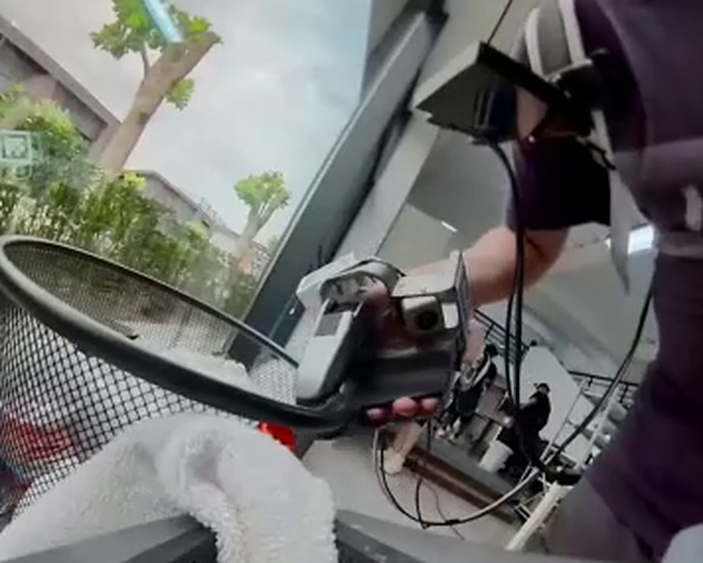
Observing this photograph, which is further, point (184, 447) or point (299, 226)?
point (299, 226)

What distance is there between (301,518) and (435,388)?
0.16 m

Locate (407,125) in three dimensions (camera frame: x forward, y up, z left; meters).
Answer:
(2.022, 1.022, -0.392)

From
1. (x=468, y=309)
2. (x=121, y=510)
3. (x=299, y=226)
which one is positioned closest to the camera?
(x=121, y=510)

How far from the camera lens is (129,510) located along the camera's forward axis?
2.53 inches

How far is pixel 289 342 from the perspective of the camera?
165.7cm

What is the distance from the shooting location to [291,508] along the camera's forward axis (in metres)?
0.08

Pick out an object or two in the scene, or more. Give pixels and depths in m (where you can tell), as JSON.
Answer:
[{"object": "bin", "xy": [56, 388]}, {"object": "cloth", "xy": [241, 538], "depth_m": 0.065}]

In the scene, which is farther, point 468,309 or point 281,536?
point 468,309

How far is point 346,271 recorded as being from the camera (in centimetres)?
27.0

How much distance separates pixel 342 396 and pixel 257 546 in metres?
0.14

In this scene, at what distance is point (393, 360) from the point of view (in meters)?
0.24

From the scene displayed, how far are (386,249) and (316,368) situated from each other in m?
1.78

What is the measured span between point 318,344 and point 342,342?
1.8 cm

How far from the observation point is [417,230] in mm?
2011

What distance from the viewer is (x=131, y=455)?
0.244 feet

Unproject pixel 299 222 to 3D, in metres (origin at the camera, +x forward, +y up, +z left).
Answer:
(1.057, 0.209, 0.174)

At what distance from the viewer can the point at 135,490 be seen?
0.07 m
